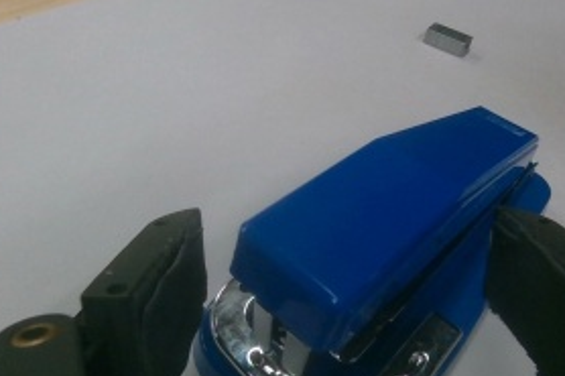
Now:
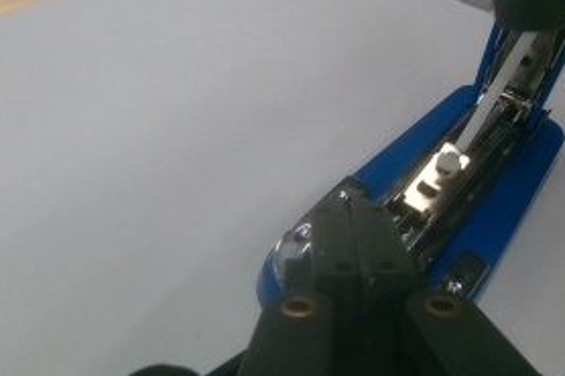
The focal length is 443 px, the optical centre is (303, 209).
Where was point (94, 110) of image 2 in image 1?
[34, 144]
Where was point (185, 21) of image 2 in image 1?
[147, 54]
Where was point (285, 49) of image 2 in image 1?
[250, 87]
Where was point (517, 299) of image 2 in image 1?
[494, 369]
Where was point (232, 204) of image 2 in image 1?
hidden
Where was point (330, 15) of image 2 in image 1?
[299, 54]
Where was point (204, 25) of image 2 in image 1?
[166, 59]
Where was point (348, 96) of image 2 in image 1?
[314, 138]
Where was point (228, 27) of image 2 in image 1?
[192, 62]
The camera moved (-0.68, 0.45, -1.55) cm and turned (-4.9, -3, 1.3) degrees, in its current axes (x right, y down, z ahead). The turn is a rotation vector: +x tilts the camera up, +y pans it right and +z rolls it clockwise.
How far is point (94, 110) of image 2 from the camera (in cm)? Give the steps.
Same point in image 1: (34, 144)
Lens distortion: small
Corrected for the turn = (34, 144) rotated by (4.9, 3, -1.3) degrees = (59, 113)
Parallax in x = 59 - 94 = -35 px
Pixels from centre = 59 - 303 = -244 px
Depth = (focal length * move right - pixels from centre * move ahead) / parallax = (443 * (-0.68) - (-244) * (-1.55)) / (-35) = (-301.24 - 378.2) / (-35) = -679.44 / (-35) = 19.4 cm
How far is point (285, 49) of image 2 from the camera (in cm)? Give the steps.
Same point in image 1: (250, 87)
Lens distortion: small
Corrected for the turn = (250, 87) rotated by (4.9, 3, -1.3) degrees = (269, 47)
Parallax in x = 269 - 285 = -16 px
Pixels from centre = 269 - 303 = -34 px
Depth = (focal length * move right - pixels from centre * move ahead) / parallax = (443 * (-0.68) - (-34) * (-1.55)) / (-16) = (-301.24 - 52.7) / (-16) = -353.94 / (-16) = 22.1 cm
